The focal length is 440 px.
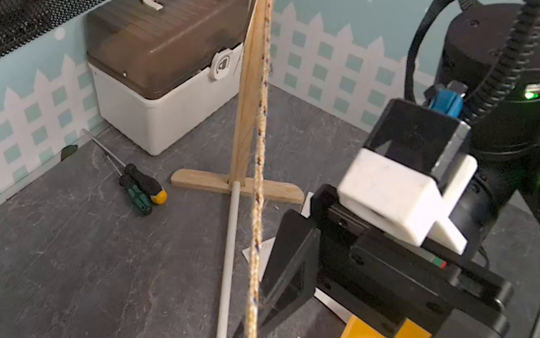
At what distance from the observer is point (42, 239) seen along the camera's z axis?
0.63 m

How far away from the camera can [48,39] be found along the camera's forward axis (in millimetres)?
650

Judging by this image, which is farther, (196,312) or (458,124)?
(196,312)

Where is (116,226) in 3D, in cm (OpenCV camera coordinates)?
(-24.9, 8.8, 67.4)

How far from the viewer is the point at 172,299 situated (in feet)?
2.02

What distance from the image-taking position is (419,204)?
0.636 ft

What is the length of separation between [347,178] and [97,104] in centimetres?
72.7

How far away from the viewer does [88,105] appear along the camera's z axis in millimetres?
798

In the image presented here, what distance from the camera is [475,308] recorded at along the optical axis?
0.770 feet

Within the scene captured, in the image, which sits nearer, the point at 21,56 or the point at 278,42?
the point at 21,56

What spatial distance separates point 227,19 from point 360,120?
0.36 m

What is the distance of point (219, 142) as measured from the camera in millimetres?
836

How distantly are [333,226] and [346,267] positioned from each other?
0.084 feet

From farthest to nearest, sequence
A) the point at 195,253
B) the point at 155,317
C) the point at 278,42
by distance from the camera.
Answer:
the point at 278,42
the point at 195,253
the point at 155,317

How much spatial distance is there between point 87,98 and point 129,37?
0.20 meters

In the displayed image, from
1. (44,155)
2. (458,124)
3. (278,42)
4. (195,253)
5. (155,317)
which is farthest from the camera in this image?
(278,42)

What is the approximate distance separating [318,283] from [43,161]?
0.66 metres

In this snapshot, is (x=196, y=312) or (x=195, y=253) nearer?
(x=196, y=312)

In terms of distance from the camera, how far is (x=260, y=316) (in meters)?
0.22

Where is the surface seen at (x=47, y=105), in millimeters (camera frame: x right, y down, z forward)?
(-396, -108, 709)

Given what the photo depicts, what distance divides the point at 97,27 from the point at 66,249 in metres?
0.35

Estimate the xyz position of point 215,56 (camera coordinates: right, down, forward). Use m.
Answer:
(-0.097, -0.183, 0.754)

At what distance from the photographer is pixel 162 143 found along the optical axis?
2.519 ft
